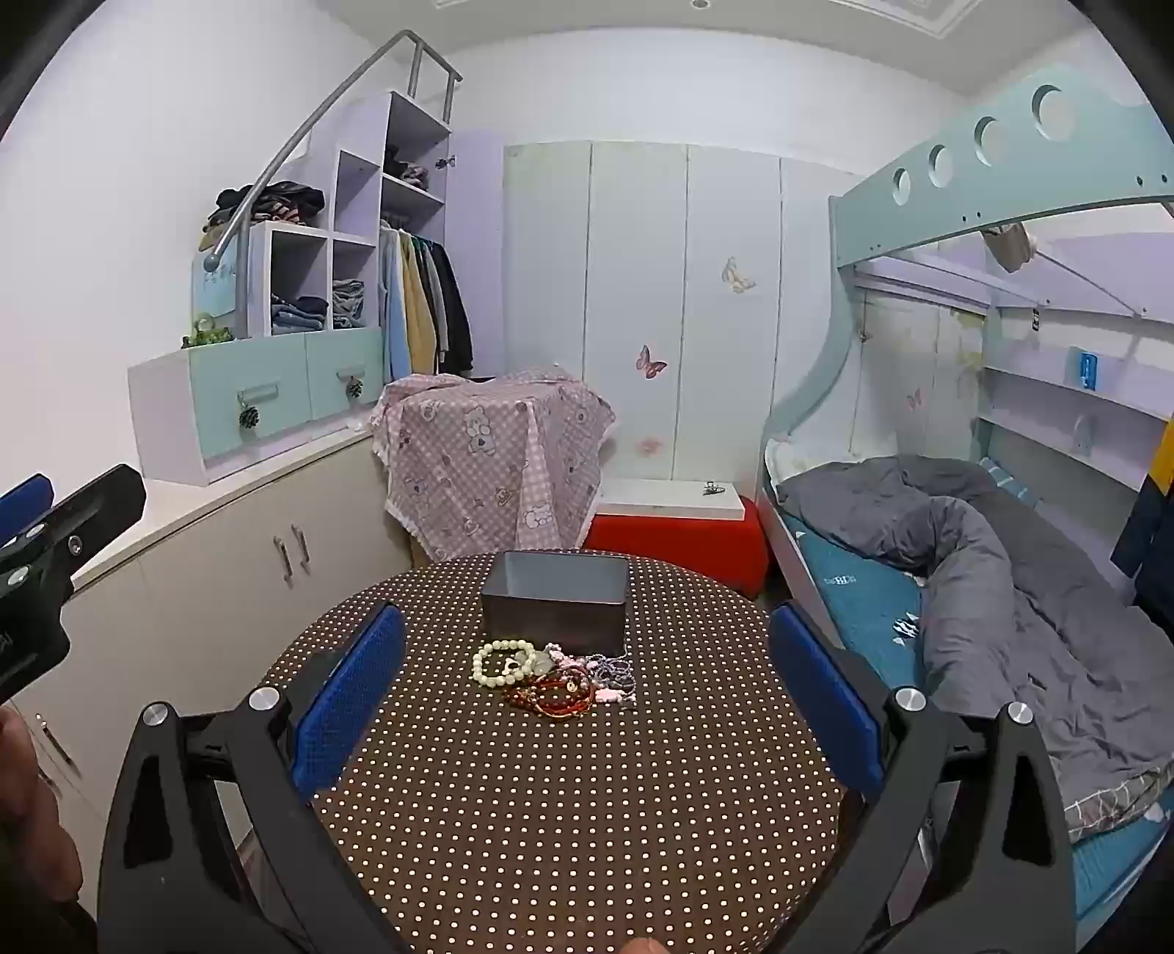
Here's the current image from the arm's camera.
Can you estimate how wide the open rectangular grey box actually is, in inches? Answer in JSON.

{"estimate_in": 5.5}

The pink checked bear-print cloth and the open rectangular grey box: which one is nearer to the camera? Answer in JSON.

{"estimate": "open rectangular grey box"}

what's the real distance the pink checked bear-print cloth near (x=485, y=456) to the long pale cabinet near (x=243, y=529)
Use inches. Answer in JSON.

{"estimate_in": 26.3}

Estimate the distance that separates the open rectangular grey box near (x=556, y=602) and the white lid near (x=667, y=497). Use inches. Answer in JSON.

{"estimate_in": 53.4}

Estimate the distance from the camera to the long pale cabinet. Use inches. Answer in JSON.

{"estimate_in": 28.5}

